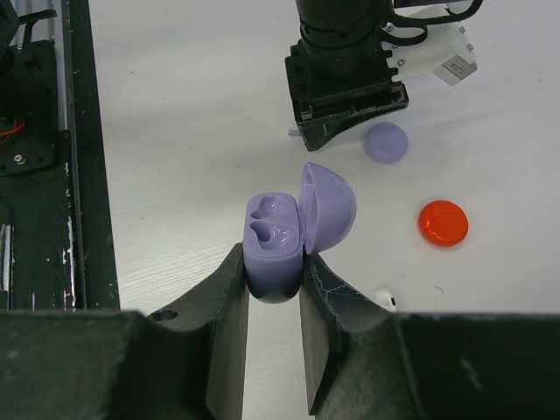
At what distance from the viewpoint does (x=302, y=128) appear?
1.023 ft

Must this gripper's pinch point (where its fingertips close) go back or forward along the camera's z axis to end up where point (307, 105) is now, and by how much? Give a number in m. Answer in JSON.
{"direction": "forward", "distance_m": 0.145}

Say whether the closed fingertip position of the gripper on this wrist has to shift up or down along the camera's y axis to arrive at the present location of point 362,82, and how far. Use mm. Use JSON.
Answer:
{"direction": "up", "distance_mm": 122}

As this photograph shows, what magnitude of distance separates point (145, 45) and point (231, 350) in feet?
1.60

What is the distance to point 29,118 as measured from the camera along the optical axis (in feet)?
1.31

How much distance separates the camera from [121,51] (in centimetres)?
45.7

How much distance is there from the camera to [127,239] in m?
0.36

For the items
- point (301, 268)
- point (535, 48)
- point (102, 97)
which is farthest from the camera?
point (535, 48)

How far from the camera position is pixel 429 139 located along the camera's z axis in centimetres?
40.1

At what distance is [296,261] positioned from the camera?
11.5 centimetres

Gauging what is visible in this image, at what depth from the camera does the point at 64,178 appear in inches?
15.02

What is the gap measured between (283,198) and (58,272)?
312mm

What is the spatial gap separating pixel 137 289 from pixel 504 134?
1.469 feet

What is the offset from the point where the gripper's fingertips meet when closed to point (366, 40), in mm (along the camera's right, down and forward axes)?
(66, -143, 101)

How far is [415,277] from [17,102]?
47.1 cm

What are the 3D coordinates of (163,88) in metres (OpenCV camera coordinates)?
(-0.148, -0.155, 0.431)

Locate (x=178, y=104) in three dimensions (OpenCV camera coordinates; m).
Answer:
(-0.125, -0.132, 0.421)

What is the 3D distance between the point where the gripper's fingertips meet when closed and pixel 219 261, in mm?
210

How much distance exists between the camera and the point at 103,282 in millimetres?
344

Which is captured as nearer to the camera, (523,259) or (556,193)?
(523,259)

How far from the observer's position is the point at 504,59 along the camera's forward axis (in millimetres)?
448

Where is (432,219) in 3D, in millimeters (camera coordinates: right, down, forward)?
(155, 8, 346)

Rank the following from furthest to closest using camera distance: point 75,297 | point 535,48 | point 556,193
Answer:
point 535,48 → point 556,193 → point 75,297

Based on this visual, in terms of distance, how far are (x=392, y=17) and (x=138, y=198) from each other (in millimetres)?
297

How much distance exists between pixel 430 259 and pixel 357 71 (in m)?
0.20

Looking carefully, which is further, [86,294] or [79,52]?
[79,52]
